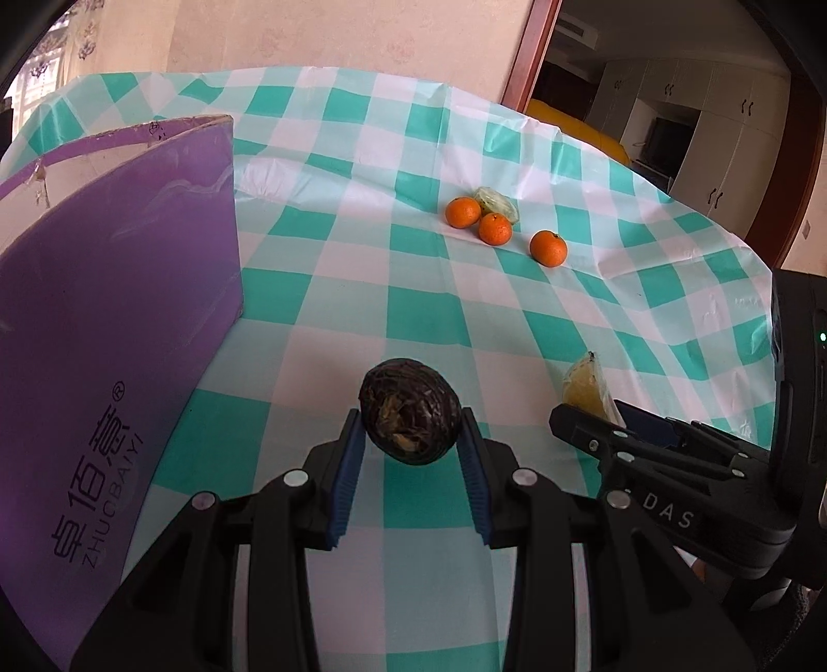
Toward the orange seen at (x=549, y=248): does the dark wrinkled fruit seen at (x=409, y=405) go closer to the camera or farther from the camera?
Answer: farther
In the image, to move the dark wrinkled fruit seen at (x=409, y=405) to the orange seen at (x=549, y=248), is the direction down or up?
Answer: up
Taking the orange seen at (x=549, y=248) as the reference point, is the dark wrinkled fruit seen at (x=409, y=405) to the right or to the left in the picture?
Answer: left
Does the width of the dark wrinkled fruit seen at (x=409, y=405) exceed 2cm? (Y/N)
Answer: Y
